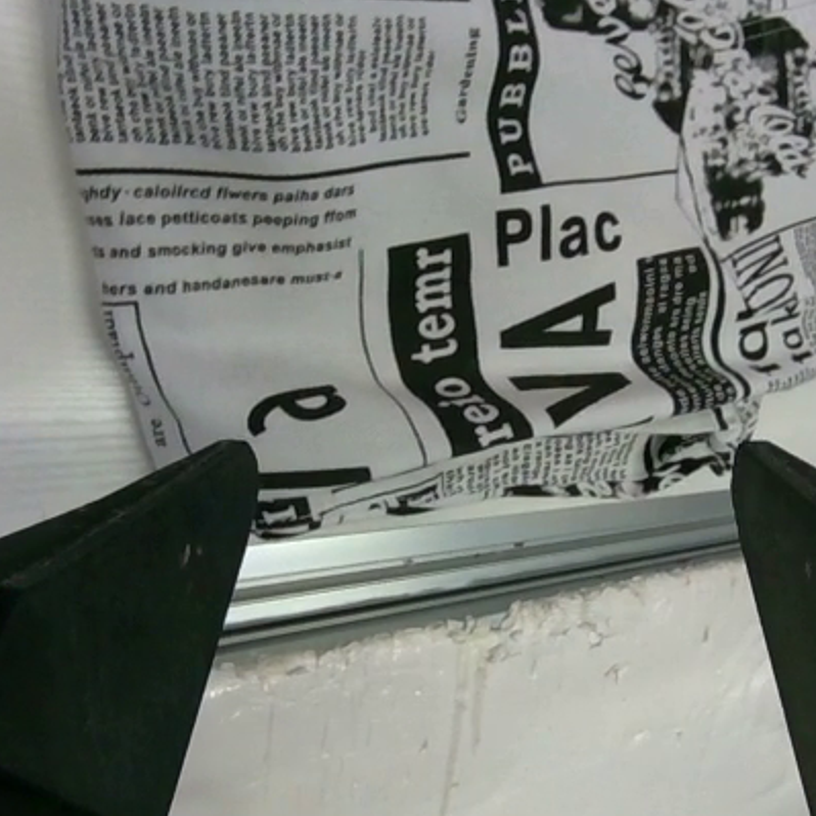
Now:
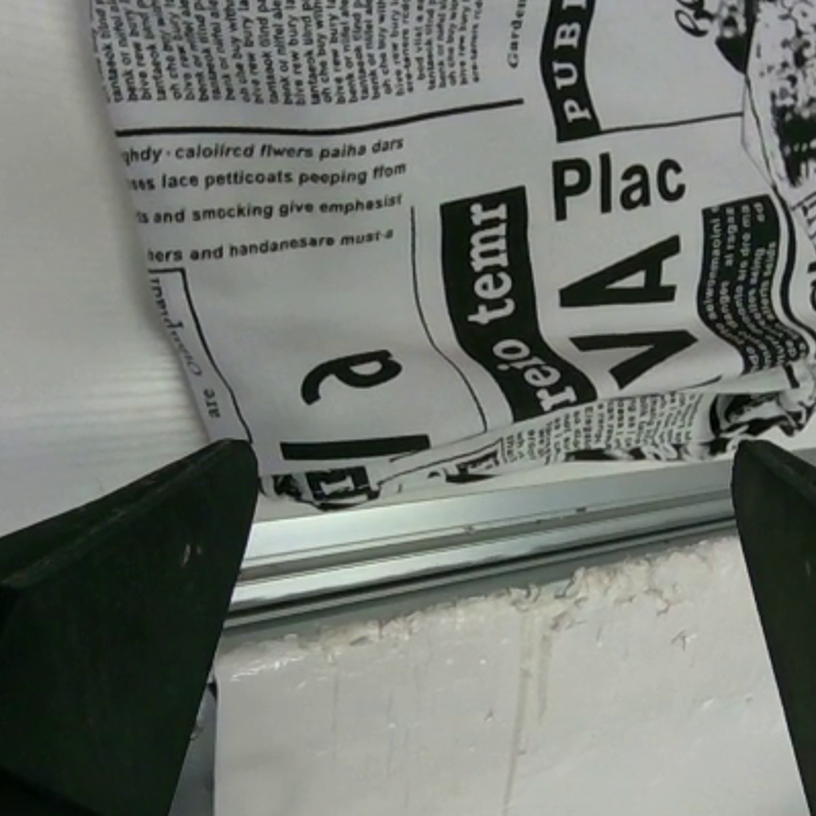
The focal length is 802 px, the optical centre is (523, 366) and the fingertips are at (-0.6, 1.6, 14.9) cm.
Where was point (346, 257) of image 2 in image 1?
[296, 296]
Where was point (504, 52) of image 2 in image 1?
[452, 108]
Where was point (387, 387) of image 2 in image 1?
[331, 421]
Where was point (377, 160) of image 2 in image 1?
[329, 205]
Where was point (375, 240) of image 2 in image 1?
[324, 280]
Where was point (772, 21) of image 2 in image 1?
[705, 87]
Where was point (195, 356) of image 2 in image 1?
[144, 387]
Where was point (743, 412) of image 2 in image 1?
[675, 452]
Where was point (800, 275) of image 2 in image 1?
[729, 323]
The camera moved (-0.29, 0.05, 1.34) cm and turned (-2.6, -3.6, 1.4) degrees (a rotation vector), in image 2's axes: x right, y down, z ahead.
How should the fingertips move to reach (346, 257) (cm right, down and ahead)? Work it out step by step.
Match in image 1: (296, 296)
Lens distortion: small
With the camera's turn undone = (296, 296) rotated by (2.6, 3.6, -1.4) degrees = (347, 265)
Disparity in y = 265 − 257 = 8 px, too small to triangulate
Depth ≈ 23.9 cm
Right of the camera = (x − centre x) × depth / focal length = (346 − 523) × 23.9 / 802 = -5.3 cm
Down from the camera = (y − centre y) × depth / focal length = (257 − 366) × 23.9 / 802 = -3.2 cm
Offset = (right, down, depth) − fingertips = (-5.3, -3.2, 23.9) − (-0.6, 1.6, 14.9) = (-4.7, -4.8, 9.0) cm
Would closing now pinch that exact spot? no
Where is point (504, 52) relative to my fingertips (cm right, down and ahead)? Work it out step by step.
Match in image 1: (452, 108)
Lens distortion: small
With the camera's turn undone = (452, 108) rotated by (2.6, 3.6, -1.4) degrees = (495, 70)
Disparity in y = 70 − 52 = 18 px
Pixels from centre = 70 − 366 = -296 px
Depth = (focal length × move down − pixels from centre × move ahead) / disparity = (802 × 0.05 − (-296) × 1.34) / 18 = (40.1 − (-396.64)) / 18 = 436.74 / 18 = 24.3 cm
Right of the camera = (x − centre x) × depth / focal length = (504 − 523) × 24.3 / 802 = -0.6 cm
Down from the camera = (y − centre y) × depth / focal length = (52 − 366) × 24.3 / 802 = -9.5 cm
Offset = (right, down, depth) − fingertips = (-0.6, -9.5, 24.3) − (-0.6, 1.6, 14.9) = (0.0, -11.1, 9.4) cm
Would closing now pinch that exact spot? no
